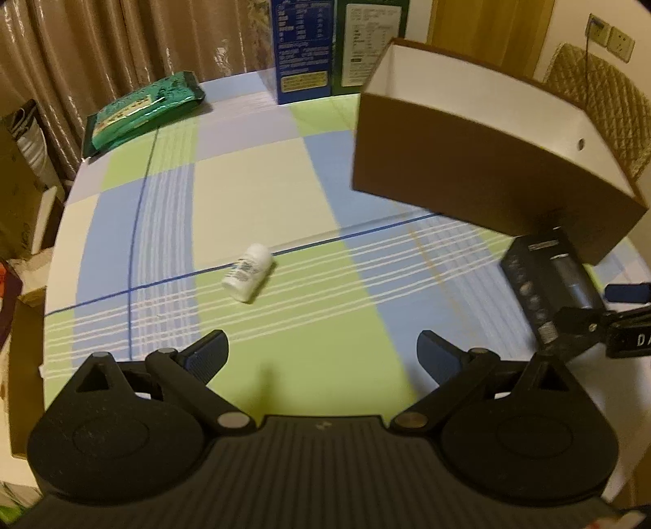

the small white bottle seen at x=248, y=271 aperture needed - 0.030 m.
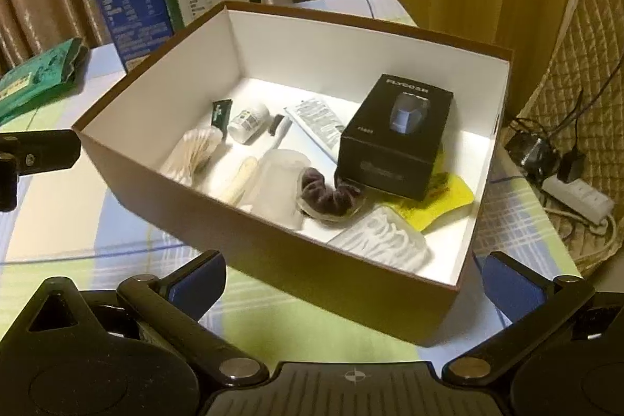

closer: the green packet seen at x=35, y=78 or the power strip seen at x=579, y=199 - The green packet.
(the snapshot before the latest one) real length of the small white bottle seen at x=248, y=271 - 0.052 m.
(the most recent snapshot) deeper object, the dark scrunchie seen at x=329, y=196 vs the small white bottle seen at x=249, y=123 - The small white bottle.
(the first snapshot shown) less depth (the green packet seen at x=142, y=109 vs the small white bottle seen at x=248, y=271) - The small white bottle.
